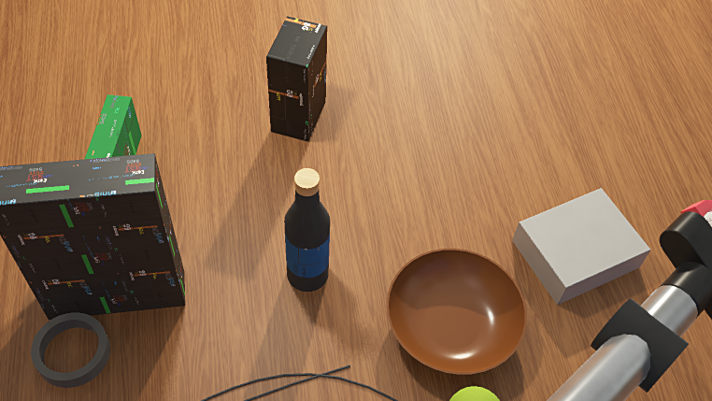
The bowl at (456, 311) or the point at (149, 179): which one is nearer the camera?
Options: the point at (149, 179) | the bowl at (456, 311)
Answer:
the point at (149, 179)
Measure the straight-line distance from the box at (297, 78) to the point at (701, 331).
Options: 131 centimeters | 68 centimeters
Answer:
68 centimeters
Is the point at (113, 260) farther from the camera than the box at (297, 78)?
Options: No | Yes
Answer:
No
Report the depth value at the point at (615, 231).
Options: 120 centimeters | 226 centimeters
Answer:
120 centimeters
